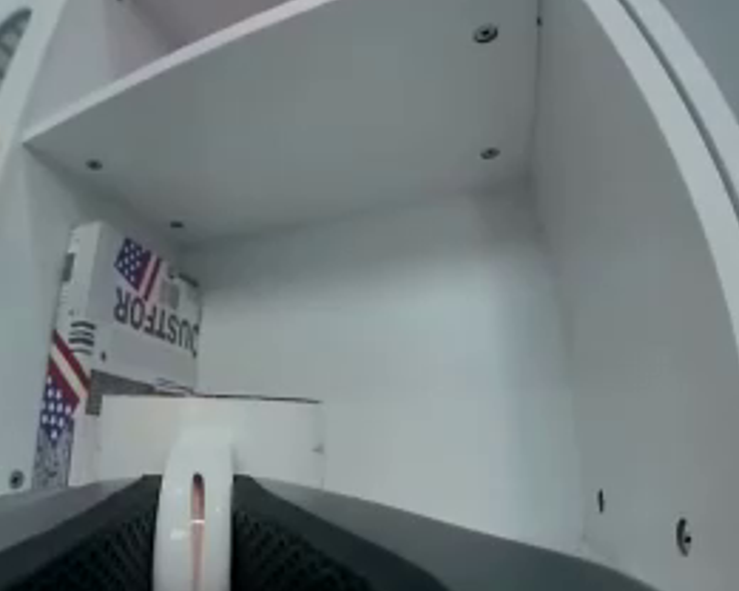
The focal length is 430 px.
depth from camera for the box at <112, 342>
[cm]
30.8 centimeters
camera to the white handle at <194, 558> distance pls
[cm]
8.7 centimeters
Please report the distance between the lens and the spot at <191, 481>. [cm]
9.6 centimeters
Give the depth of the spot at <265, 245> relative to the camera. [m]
0.458 meters
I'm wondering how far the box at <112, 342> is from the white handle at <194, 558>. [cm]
28.0 centimeters
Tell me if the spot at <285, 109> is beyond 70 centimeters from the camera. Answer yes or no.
no
